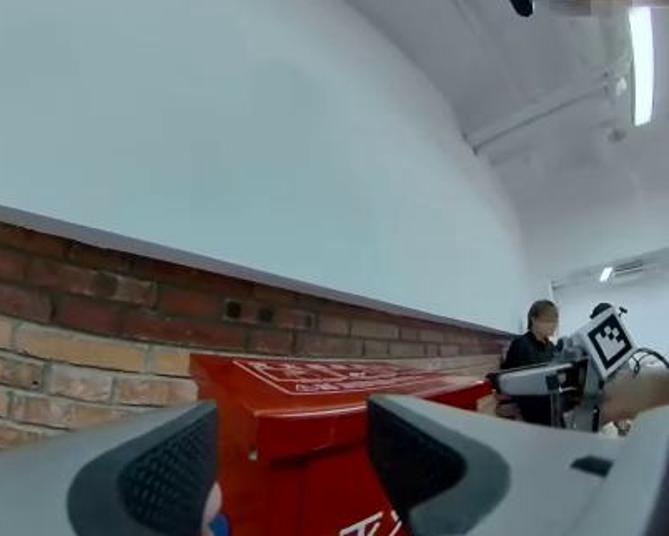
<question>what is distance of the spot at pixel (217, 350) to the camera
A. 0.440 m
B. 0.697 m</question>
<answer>A.</answer>
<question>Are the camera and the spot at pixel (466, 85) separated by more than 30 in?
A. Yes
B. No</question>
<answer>A.</answer>
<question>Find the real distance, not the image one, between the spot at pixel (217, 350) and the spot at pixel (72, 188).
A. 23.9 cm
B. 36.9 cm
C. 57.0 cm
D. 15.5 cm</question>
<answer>B.</answer>
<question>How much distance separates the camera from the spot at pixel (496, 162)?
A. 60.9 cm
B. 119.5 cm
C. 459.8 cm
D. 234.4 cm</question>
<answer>D.</answer>
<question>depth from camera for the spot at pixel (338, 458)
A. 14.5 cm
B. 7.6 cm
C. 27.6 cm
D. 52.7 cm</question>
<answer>A.</answer>
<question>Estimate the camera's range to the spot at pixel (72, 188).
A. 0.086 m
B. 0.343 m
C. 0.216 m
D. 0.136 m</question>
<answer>C.</answer>
